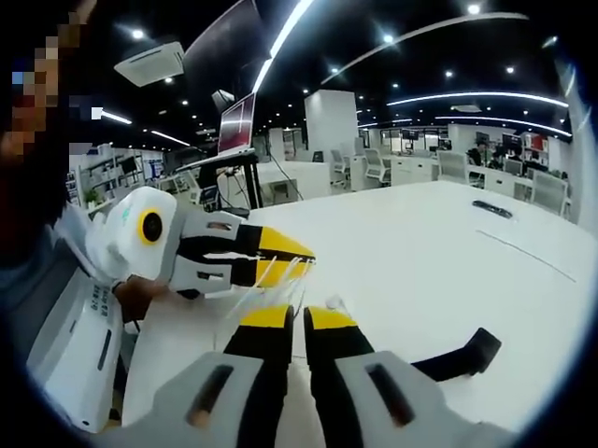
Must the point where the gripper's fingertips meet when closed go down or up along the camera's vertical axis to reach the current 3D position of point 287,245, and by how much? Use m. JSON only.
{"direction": "up", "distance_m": 0.034}

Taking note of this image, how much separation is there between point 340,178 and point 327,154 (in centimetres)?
74.9

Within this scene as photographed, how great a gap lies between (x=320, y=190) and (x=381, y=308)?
2.283 meters

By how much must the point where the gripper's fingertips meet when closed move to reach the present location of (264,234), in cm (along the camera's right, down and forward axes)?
(-4.3, -4.4, 5.4)

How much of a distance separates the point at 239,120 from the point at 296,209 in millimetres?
557

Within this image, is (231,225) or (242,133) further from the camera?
(242,133)

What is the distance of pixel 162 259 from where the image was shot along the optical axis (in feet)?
0.444

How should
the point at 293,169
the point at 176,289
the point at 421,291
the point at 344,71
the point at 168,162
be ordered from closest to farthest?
the point at 176,289 < the point at 421,291 < the point at 293,169 < the point at 344,71 < the point at 168,162

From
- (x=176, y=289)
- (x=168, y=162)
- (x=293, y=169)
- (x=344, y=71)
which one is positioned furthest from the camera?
(x=168, y=162)

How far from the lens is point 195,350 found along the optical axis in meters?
0.151

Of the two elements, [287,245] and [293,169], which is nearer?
[287,245]

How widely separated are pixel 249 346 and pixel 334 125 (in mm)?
5463

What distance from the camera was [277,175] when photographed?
2177 mm

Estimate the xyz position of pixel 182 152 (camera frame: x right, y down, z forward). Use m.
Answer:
(-3.860, -2.344, 5.476)

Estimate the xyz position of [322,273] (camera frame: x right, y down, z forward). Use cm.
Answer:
(3.5, 7.3, 27.4)

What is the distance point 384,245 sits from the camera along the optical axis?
0.330m

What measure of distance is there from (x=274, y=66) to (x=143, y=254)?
476.2 centimetres

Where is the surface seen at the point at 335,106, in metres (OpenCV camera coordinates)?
(1.018, -3.158, 4.646)

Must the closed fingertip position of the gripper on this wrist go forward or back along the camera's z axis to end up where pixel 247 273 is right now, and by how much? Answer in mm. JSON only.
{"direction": "forward", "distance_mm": 45}

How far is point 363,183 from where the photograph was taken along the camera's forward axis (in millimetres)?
3874

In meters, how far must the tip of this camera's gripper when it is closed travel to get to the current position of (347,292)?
0.117

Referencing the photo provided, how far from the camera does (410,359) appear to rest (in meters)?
0.122

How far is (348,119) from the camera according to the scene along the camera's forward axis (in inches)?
188.28

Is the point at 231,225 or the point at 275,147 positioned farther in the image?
the point at 275,147

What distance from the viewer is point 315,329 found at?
90mm

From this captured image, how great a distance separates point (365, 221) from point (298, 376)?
37.6 cm

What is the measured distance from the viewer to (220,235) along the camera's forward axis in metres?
0.172
